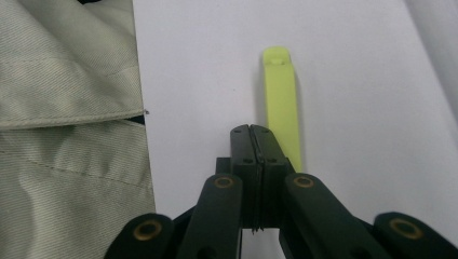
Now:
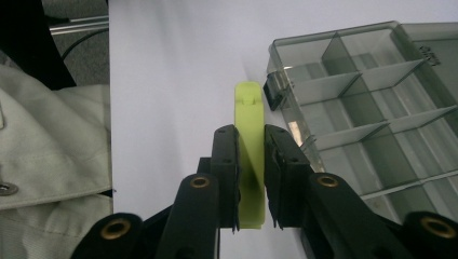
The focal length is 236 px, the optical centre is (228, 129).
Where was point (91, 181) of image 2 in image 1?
[114, 102]
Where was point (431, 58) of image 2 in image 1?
out of view
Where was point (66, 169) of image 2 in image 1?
[75, 82]
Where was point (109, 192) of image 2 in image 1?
[141, 118]
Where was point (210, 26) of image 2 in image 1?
out of view
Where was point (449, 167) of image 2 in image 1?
out of view
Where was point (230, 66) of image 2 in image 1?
out of view
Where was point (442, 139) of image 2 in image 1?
out of view
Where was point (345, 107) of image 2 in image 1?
out of view
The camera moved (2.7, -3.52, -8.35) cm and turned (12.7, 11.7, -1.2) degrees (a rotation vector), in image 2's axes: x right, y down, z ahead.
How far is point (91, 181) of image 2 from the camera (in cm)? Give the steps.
Same point in image 1: (114, 102)
Lens distortion: small
Corrected for the turn = (114, 102) rotated by (-12.7, -11.7, 1.2) degrees = (47, 151)
Disparity in x = 47 - 91 = -44 px
Pixels from centre = 47 - 228 = -181 px
Depth = (focal length * move right - pixels from centre * move ahead) / disparity = (236 * 2.7 - (-181) * (-8.35)) / (-44) = (637.2 - 1511.35) / (-44) = -874.15 / (-44) = 19.9 cm
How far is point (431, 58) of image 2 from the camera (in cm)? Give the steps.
Same point in image 1: out of view, so can't triangulate
Depth ~ 23.8 cm
